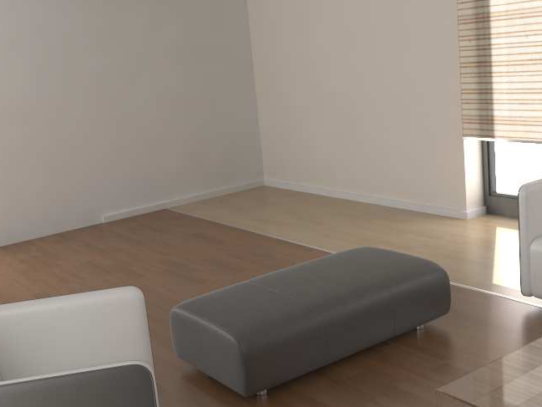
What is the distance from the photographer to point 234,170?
7.77 metres

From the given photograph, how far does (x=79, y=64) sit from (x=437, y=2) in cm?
316

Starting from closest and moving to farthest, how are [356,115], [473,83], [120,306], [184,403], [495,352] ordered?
[120,306] < [184,403] < [495,352] < [473,83] < [356,115]

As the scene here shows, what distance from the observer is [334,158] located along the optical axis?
701cm

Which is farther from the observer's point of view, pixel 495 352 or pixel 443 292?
pixel 443 292

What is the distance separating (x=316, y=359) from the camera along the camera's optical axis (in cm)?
331

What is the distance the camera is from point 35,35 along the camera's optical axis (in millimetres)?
6361

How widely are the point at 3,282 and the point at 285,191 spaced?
3.14 m

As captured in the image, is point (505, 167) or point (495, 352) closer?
point (495, 352)

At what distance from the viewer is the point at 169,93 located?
7207 mm

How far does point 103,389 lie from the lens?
6.88 feet

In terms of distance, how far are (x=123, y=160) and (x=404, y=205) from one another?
266cm

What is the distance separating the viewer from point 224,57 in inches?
296

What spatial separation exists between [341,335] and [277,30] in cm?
456

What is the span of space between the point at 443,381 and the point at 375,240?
2.31 meters

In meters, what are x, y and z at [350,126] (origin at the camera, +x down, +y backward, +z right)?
(-0.70, -6.74, 0.72)

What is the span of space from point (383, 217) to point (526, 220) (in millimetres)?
2299

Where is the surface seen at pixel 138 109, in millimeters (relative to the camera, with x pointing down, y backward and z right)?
(-896, -7029, -1272)

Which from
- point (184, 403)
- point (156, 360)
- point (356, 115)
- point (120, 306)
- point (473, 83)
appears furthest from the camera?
point (356, 115)

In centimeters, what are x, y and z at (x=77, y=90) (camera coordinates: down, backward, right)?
(-103, -665, -176)

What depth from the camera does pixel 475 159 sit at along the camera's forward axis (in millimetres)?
5851

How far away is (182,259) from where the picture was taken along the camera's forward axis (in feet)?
18.0

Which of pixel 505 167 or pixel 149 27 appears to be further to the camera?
pixel 149 27
